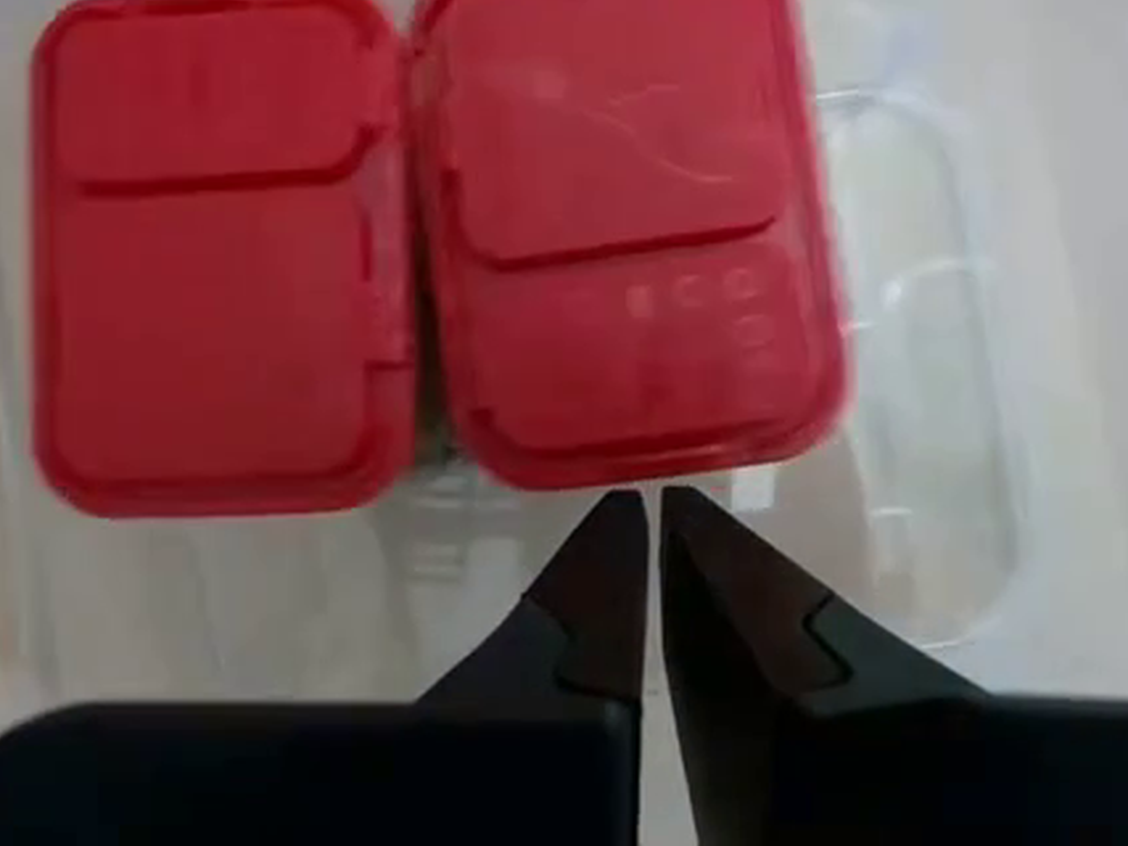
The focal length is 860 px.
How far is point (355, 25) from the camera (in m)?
0.103
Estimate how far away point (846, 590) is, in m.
0.182
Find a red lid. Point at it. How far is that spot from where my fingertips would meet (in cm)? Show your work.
Where the fingertips would meet: pixel (646, 517), depth: about 10.9 cm
Red lid: pixel (225, 360), depth: about 10.1 cm
Ahead = object depth - fingertip depth = 10.1 - 10.9 = -0.8 cm
Right of the fingertips: about -5.1 cm
Down from the fingertips: about -2.0 cm
Straight-line distance = sqrt(ahead^2 + right^2 + down^2) = sqrt((-0.8)^2 + (-5.1)^2 + (-2.0)^2) = 5.5 cm
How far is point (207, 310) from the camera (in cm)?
10.2
